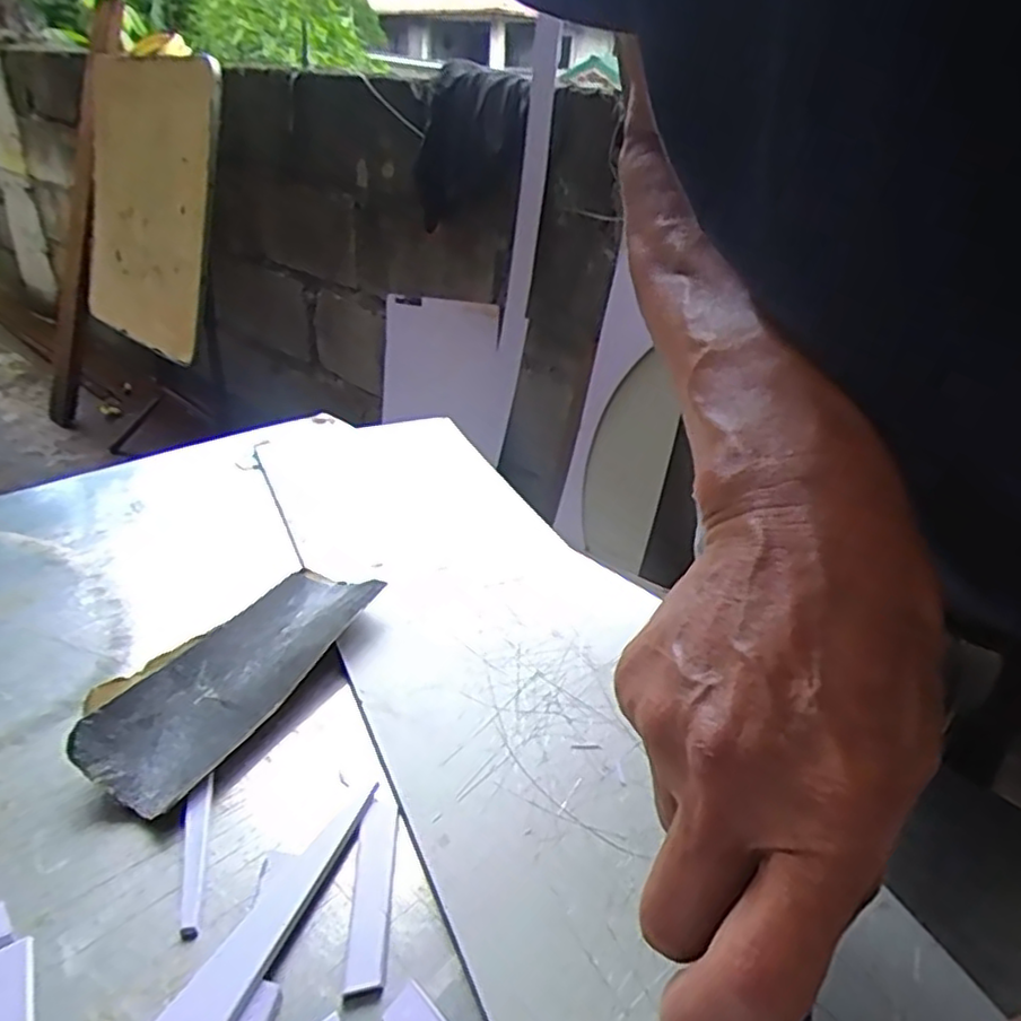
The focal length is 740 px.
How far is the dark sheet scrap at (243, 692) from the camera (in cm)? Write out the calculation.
Edge pixels: (126, 809), (377, 581)
Actual size ≈ 14.1 cm
Size in the image = √((377 - 126)² + (809 - 581)²) = 339 px
Depth = focal length · actual size / size in the image = 740 · 14.1 / 339 = 30.8 cm
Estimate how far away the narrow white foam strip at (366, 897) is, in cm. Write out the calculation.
Edge pixels: (383, 797), (362, 997)
Actual size ≈ 6.4 cm
Size in the image = √((383 - 362)² + (997 - 797)²) = 201 px
Depth = focal length · actual size / size in the image = 740 · 6.4 / 201 = 23.6 cm
